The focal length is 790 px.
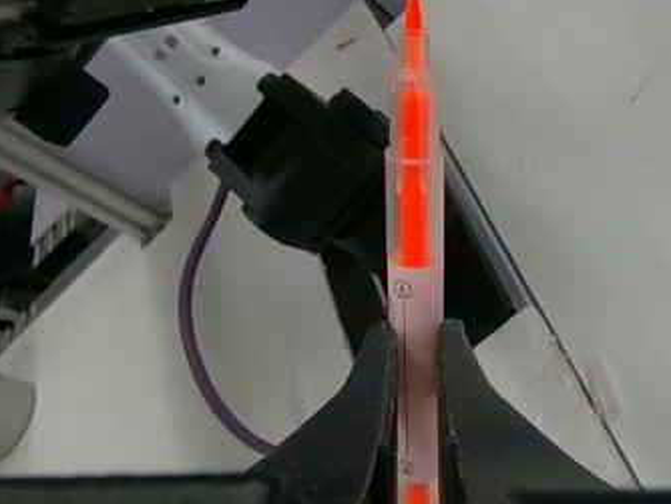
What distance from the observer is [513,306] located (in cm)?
43.9

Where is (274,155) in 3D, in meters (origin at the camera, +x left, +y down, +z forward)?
(0.032, -0.051, 0.422)

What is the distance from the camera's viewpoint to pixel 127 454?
0.650 m

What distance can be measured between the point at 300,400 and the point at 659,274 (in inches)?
10.00

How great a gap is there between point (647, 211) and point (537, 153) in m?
0.096

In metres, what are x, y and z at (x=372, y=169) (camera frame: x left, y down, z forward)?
(-0.020, -0.044, 0.422)

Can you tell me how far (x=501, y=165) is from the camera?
0.505 meters

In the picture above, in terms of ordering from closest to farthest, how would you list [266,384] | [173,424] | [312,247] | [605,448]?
[605,448]
[312,247]
[266,384]
[173,424]

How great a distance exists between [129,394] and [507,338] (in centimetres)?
37.8

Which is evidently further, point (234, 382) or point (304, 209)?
point (234, 382)

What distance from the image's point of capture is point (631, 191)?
0.422 meters

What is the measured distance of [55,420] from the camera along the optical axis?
760mm

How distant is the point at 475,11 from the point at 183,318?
34.2cm

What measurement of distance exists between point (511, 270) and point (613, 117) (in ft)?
0.361

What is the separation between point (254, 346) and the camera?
596 mm

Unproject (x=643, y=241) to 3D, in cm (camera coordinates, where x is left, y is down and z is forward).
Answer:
(-16.3, -0.5, 40.2)

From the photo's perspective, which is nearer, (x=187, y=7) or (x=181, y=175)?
(x=187, y=7)

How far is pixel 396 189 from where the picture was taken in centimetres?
13.2

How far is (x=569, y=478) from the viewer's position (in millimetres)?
78

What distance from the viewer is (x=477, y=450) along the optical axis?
8.8 centimetres

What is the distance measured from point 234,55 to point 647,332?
0.261 meters

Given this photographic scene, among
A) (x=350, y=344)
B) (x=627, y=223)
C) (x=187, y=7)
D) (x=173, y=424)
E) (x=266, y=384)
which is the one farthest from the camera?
(x=173, y=424)

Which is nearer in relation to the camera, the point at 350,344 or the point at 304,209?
the point at 304,209
